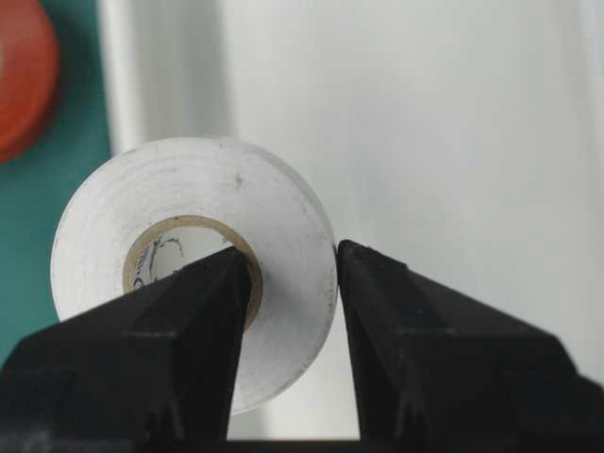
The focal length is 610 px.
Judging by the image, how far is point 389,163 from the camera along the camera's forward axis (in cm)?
25.1

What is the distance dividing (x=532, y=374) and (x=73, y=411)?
0.059m

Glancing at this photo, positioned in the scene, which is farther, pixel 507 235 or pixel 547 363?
pixel 507 235

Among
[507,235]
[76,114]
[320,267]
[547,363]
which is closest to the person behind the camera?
[547,363]

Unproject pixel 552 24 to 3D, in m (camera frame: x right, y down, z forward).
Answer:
(0.110, -0.092, 0.265)

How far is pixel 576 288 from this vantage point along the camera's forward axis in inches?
10.51

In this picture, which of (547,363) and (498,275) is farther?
(498,275)

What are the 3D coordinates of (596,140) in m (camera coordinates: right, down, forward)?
(0.129, -0.041, 0.265)

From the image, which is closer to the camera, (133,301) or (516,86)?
(133,301)

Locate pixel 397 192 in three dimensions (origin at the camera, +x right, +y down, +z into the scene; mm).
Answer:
(41, -18, 251)

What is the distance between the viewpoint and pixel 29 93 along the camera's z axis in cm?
21.9

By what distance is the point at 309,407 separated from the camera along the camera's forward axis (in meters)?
0.245

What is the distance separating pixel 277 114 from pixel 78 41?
0.083 meters

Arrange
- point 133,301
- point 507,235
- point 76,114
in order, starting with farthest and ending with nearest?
1. point 507,235
2. point 76,114
3. point 133,301

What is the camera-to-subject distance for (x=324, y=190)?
0.247 m

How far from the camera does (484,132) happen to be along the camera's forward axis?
26.0cm

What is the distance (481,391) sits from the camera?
78 millimetres

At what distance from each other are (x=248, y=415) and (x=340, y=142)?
0.116 meters

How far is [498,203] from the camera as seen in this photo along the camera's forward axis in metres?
0.262

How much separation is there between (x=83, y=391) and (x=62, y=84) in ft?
0.623

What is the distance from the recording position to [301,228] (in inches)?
5.46

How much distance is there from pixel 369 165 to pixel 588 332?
0.122 metres

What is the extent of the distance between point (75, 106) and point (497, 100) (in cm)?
17.3
